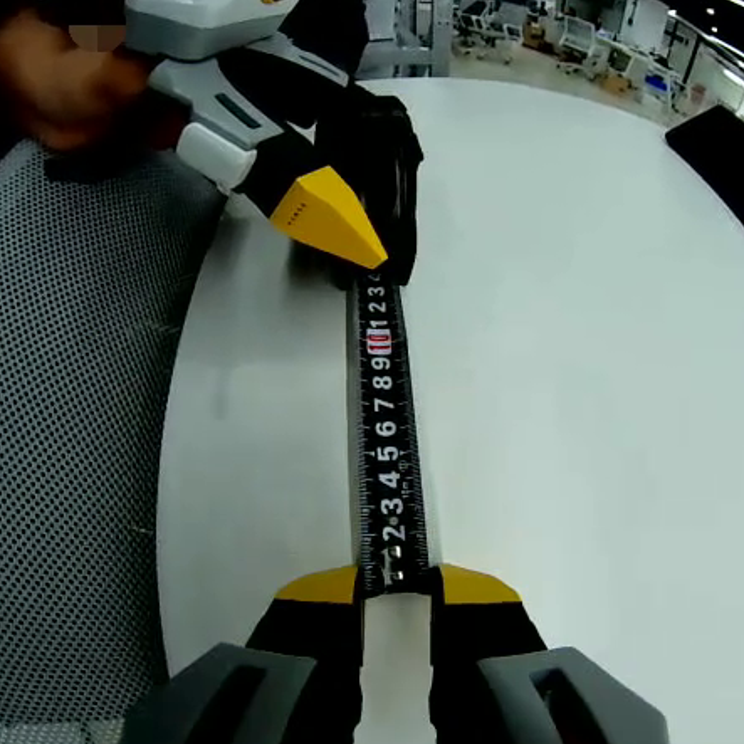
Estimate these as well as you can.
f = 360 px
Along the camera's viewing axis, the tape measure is 11.0 centimetres out.
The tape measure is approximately 2.0 centimetres in width.
